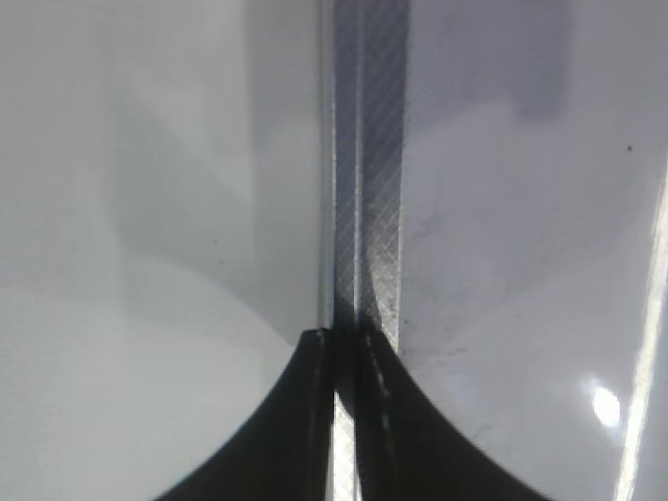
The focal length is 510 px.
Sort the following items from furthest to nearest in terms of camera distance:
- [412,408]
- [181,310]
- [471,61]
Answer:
[181,310] > [471,61] > [412,408]

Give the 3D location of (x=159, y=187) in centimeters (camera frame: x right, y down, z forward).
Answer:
(-4.2, -1.1, 12.4)

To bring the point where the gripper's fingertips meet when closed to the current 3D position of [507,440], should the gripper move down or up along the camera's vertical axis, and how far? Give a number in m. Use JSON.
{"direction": "down", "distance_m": 0.021}

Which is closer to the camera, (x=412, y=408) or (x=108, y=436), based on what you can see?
(x=412, y=408)

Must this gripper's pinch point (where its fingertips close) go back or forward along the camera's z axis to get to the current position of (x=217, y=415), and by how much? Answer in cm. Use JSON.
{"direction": "forward", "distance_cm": 2.4}

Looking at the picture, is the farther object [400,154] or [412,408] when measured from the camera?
[400,154]

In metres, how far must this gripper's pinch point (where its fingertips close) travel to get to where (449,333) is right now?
0.028

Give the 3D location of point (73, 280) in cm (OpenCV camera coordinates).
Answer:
(-6.4, 1.2, 12.7)

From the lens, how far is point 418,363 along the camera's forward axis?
128 millimetres

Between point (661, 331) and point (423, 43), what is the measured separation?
0.101 metres

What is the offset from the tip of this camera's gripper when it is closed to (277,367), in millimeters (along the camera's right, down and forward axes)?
(-18, 1, 20)

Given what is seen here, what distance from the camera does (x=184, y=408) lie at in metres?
0.142

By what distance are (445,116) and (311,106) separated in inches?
1.16

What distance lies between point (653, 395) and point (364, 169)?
10.4cm

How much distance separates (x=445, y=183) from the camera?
0.378 ft

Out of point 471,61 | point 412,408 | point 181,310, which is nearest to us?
point 412,408

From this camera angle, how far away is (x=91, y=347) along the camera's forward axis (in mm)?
133

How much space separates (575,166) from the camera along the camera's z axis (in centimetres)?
12.3

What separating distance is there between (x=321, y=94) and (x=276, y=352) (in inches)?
2.71

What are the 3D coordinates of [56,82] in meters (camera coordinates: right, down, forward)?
(-0.061, -0.033, 0.114)

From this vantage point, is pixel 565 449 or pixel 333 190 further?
pixel 565 449

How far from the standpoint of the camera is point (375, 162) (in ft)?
0.364

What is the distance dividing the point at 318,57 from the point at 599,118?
0.222 feet

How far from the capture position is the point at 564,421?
0.139m

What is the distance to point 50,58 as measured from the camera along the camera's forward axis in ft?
0.369

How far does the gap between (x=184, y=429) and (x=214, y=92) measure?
3.60 inches

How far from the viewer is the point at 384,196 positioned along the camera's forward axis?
0.371 feet
